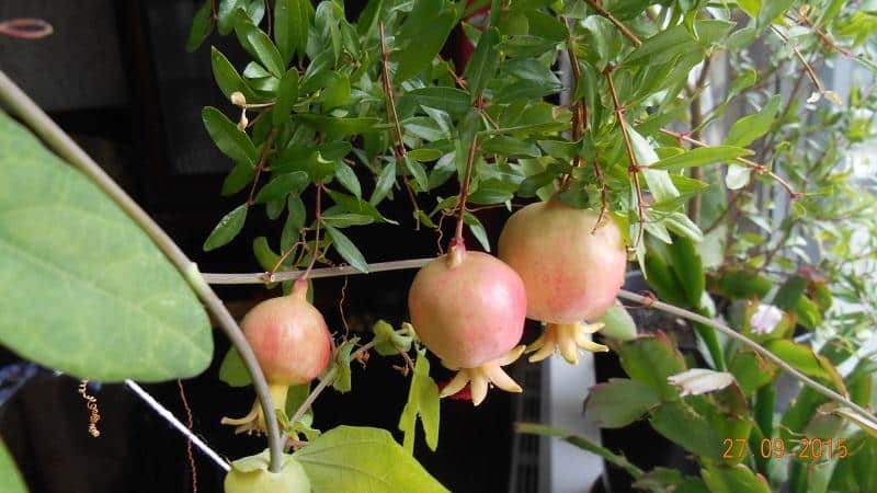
Could you tell me how long the green leaf at [421, 406] is in the real world, in centimeters? -> Roughly 4.5 centimeters
Longest visible extent of the thin brown twig at [395, 122], in centimeters? -> Roughly 8.9 centimeters
Distance of the thin wire at [178, 424] relative to the pink pomegranate fruit at [469, 318], in centimeters? -> Roughly 13.6 centimeters
Estimate how far from the lens the thin brown twig at [395, 122] is. Give it in centimeters. -> Roughly 36.9 centimeters
How wide is the green leaf at [421, 406], for grasping purposes, in centimeters? -> Roughly 1.4 centimeters
What size is the pomegranate fruit at [565, 272] along its longest edge, in centimeters? -> Roughly 6.5 centimeters
